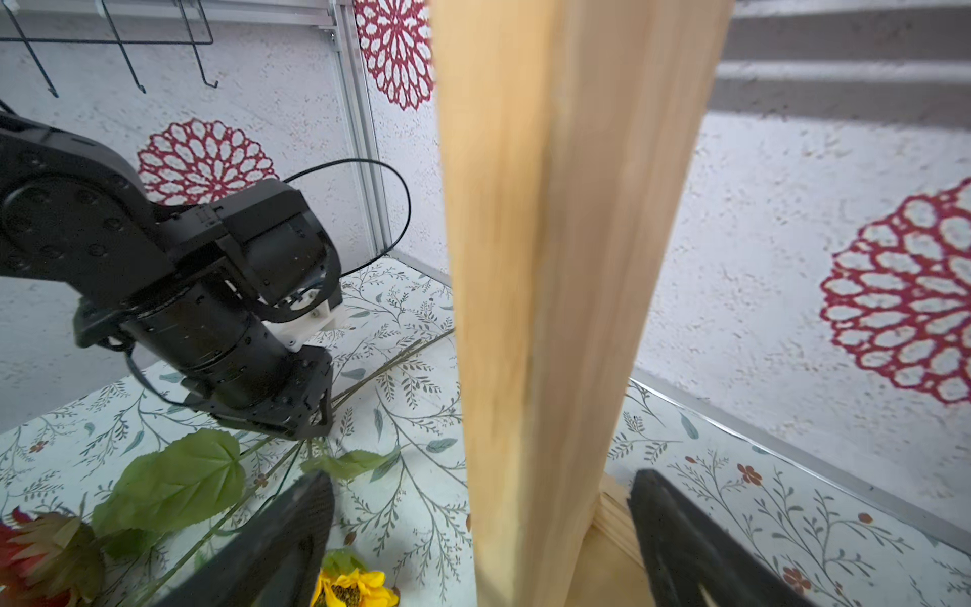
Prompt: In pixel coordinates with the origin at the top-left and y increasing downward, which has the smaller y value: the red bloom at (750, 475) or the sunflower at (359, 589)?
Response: The red bloom.

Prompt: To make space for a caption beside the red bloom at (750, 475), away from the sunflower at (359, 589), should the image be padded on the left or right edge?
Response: Right.

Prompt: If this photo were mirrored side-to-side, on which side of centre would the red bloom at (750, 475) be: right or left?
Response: Left.

